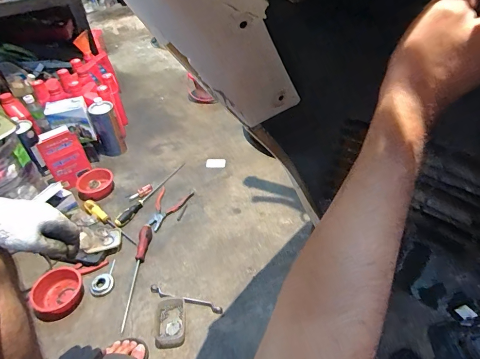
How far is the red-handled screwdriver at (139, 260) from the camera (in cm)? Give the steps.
Opposite edges: (148, 224), (120, 334)
Physical size across the view ≈ 30.5 cm
Size in the image = √((148 - 120)² + (334 - 224)²) = 114 px
Focal length ≈ 330 px
Distance = focal length · physical size / size in the image = 330 · 30.5 / 114 = 88.3 cm
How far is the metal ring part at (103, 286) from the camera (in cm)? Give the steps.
Opposite edges: (90, 285), (114, 285)
Physical size across the view ≈ 6.3 cm
Size in the image = 114 - 90 = 24 px
Distance = focal length · physical size / size in the image = 330 · 6.3 / 24 = 86.6 cm
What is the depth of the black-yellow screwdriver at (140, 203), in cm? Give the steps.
Opposite edges: (114, 221), (184, 164)
Physical size across the view ≈ 30.9 cm
Size in the image = √((184 - 114)² + (221 - 164)²) = 90 px
Distance = focal length · physical size / size in the image = 330 · 30.9 / 90 = 113.3 cm
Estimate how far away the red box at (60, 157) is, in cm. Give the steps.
Opposite edges: (45, 132), (75, 187)
Physical size across the view ≈ 21.0 cm
Size in the image = √((75 - 45)² + (187 - 132)²) = 63 px
Distance = focal length · physical size / size in the image = 330 · 21.0 / 63 = 110.0 cm
